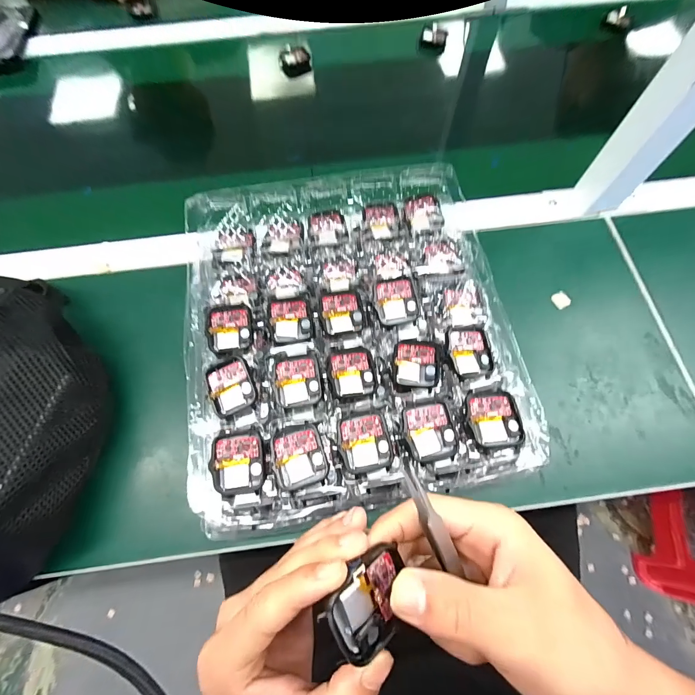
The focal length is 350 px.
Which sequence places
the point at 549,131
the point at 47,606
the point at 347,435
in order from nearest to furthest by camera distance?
1. the point at 347,435
2. the point at 47,606
3. the point at 549,131

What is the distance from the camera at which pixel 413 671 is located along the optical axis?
25.2 centimetres

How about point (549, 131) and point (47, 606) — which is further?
point (549, 131)

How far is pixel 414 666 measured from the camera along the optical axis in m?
0.253

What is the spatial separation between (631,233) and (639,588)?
38.34 inches

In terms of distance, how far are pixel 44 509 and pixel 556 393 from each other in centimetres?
45.4

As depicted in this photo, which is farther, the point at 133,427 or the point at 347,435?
the point at 133,427

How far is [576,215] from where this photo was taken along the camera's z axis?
1.366ft

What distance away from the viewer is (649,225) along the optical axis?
1.406 feet

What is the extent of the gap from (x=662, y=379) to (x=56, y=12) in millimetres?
1067

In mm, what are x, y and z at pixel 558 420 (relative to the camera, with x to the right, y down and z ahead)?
(201, 70, 330)

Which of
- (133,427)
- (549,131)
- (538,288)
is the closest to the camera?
(133,427)

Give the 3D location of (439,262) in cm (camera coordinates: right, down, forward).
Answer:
(8.6, -7.9, 32.3)

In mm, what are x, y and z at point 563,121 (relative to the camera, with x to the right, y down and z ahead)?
(674, -706, 1083)

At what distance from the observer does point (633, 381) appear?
1.111ft

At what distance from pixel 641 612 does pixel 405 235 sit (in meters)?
1.177

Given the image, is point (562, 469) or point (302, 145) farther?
point (302, 145)

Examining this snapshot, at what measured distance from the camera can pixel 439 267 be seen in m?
0.322

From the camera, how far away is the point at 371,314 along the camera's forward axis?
1.002 ft

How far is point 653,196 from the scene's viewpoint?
2.590ft

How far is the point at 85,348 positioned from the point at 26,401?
0.066 m

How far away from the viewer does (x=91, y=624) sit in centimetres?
82.8

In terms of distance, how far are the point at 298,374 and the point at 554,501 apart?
25.1 cm
